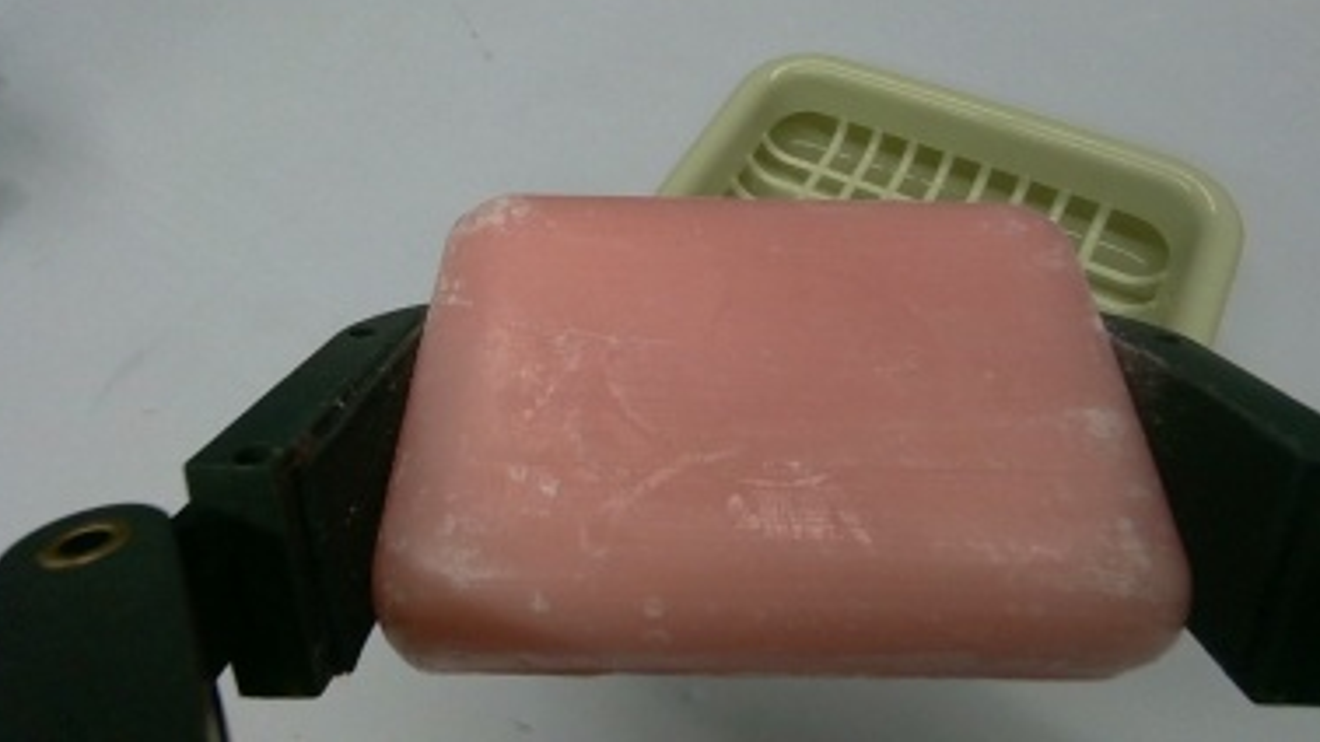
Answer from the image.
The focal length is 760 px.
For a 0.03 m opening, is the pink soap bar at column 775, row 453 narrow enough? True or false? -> False
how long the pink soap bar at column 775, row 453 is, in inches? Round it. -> Around 3 in
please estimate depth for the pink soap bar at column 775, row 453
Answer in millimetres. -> Around 73 mm
